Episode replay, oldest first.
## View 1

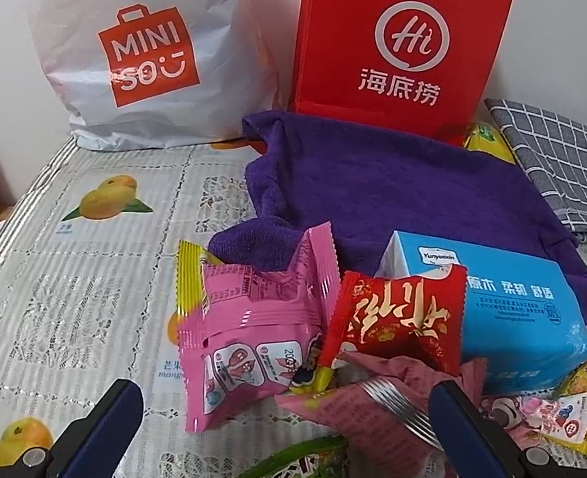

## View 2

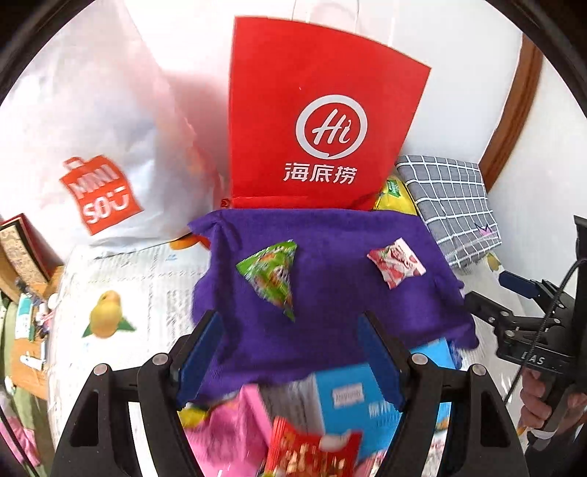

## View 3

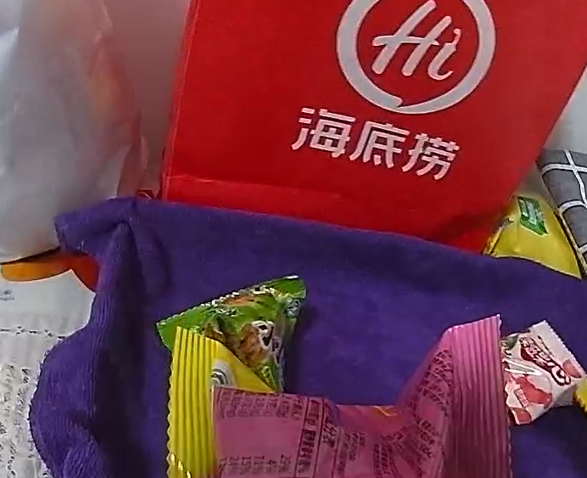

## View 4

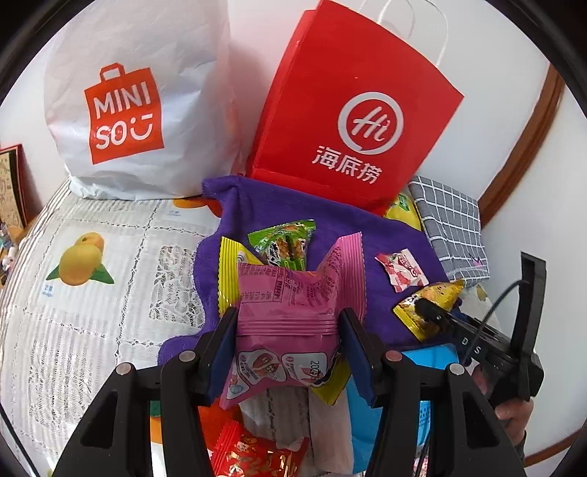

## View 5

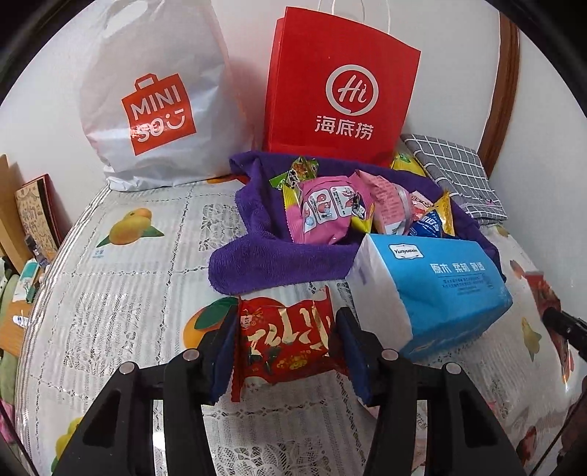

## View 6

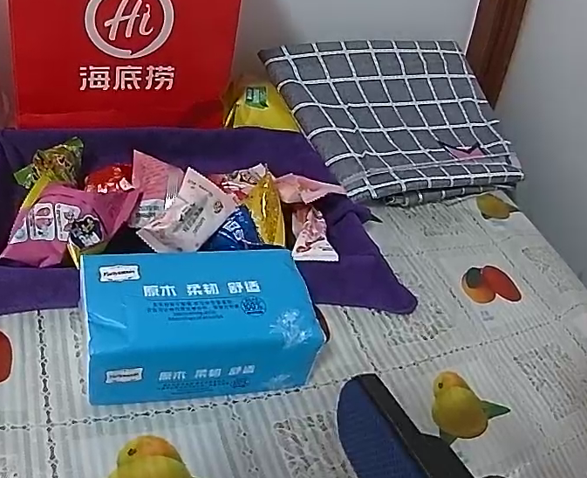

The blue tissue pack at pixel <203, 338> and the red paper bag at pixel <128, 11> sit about 12.5 inches from each other.
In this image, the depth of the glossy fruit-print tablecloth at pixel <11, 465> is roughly 10.6 inches.
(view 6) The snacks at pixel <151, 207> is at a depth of 16.7 inches.
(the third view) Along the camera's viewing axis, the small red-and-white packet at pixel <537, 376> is 10.8 inches out.
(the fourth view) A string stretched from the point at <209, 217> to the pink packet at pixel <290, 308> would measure 7.3 inches.
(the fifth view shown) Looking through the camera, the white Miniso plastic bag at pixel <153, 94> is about 7.2 inches away.
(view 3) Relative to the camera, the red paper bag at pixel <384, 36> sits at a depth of 9.9 inches.
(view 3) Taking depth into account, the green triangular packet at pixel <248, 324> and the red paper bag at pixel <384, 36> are 6.3 inches apart.
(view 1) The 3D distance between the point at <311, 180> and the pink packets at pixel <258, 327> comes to 8.3 inches.
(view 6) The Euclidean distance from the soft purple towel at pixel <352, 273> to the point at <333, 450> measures 6.0 inches.
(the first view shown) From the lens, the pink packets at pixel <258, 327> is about 5.9 inches away.
